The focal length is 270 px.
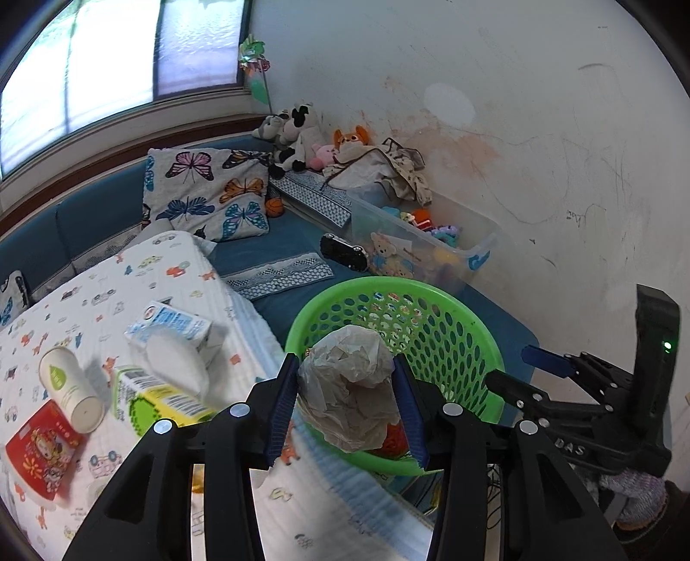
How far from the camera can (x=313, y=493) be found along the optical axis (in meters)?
0.18

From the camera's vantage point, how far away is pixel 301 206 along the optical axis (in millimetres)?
1130

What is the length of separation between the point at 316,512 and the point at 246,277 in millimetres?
773

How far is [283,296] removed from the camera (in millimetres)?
789

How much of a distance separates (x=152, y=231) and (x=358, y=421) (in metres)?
1.08

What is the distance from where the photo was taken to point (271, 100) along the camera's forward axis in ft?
4.20

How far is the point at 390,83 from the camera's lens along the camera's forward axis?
2.547ft

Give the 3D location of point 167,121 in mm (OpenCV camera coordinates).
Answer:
(-1181, -1145, 1194)

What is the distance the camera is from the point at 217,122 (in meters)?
1.17

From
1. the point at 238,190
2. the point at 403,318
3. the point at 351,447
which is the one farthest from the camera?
the point at 238,190

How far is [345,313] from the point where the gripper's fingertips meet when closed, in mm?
255

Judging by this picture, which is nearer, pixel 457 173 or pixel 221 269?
pixel 457 173

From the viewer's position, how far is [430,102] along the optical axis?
2.336 feet

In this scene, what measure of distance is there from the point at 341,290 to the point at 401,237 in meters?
0.42

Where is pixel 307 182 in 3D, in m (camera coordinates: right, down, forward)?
(-0.161, -0.481, 1.077)

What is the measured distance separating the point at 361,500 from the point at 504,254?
0.84 metres

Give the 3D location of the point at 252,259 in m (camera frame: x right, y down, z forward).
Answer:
(-0.331, -0.125, 0.915)

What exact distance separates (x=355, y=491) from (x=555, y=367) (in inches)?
8.32

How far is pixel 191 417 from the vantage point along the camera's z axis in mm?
157

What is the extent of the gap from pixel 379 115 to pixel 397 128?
10.8 centimetres

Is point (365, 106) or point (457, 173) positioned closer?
point (457, 173)

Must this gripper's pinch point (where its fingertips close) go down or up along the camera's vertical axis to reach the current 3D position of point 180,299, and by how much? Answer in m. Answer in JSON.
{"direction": "up", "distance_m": 0.026}

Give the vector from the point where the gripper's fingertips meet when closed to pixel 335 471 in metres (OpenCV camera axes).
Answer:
(-0.008, 0.121, 0.066)

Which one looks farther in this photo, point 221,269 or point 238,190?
point 238,190

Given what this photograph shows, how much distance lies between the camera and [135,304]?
310 millimetres

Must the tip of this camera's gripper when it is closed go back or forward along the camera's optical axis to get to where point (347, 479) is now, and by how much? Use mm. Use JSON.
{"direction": "forward", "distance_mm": 61}

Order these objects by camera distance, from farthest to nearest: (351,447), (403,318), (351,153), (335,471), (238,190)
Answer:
(238,190)
(351,153)
(403,318)
(335,471)
(351,447)
